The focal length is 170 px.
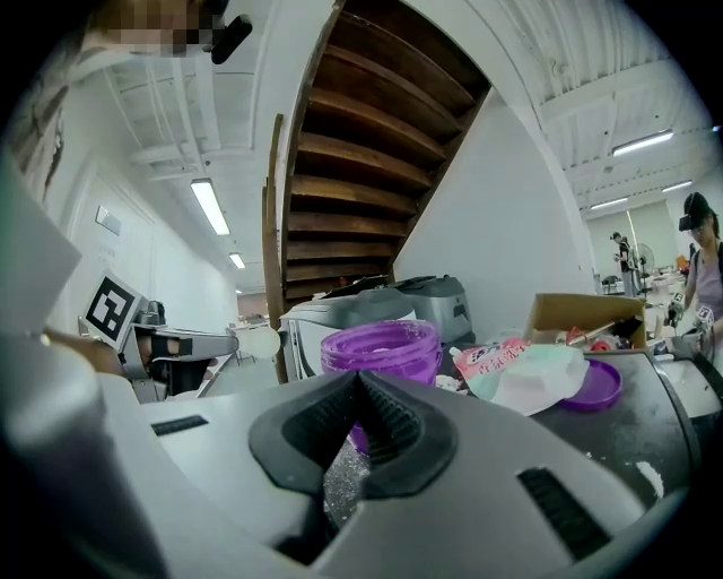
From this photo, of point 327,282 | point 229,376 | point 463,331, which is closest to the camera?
point 463,331

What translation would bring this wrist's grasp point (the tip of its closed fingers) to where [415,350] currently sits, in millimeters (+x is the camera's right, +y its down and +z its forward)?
(62, 14, 65)

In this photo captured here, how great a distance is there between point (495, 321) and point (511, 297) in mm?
228

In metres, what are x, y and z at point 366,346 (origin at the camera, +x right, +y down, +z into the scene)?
(0.006, 0.112, 0.309)

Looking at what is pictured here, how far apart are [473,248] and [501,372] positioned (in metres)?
1.282

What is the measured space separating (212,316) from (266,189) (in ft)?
9.313

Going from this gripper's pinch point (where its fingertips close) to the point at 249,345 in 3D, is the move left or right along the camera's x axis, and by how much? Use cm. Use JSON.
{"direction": "left", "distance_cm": 15.4}

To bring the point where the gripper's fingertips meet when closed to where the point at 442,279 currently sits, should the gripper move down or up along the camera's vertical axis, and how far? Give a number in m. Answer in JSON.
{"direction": "up", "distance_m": 0.101}

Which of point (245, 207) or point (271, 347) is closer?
point (271, 347)

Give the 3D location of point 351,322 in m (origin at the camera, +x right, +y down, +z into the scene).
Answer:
(-0.038, 0.118, 0.549)

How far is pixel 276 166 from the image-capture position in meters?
1.130

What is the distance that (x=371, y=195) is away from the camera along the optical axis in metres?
1.272

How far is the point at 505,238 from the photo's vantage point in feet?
3.286

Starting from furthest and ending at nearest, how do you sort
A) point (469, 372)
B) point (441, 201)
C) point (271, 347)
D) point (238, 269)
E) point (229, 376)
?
point (238, 269) → point (229, 376) → point (441, 201) → point (469, 372) → point (271, 347)

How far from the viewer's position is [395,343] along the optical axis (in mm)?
307

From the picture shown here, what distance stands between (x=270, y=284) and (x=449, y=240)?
5.459 feet

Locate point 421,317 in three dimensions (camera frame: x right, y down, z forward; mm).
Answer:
(385, 200, 1078)

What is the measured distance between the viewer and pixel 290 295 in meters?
1.673

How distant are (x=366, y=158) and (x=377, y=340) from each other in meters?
1.196

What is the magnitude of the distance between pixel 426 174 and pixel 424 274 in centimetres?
95.0

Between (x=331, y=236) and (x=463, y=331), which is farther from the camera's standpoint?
(x=331, y=236)

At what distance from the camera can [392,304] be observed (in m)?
0.661

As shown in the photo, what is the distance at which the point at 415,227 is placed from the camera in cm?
165.3

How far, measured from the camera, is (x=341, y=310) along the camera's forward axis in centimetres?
56.9

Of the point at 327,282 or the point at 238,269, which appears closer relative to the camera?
the point at 327,282

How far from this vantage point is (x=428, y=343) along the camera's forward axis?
18.3 centimetres

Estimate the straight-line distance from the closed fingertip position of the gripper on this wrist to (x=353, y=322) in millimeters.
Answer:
449
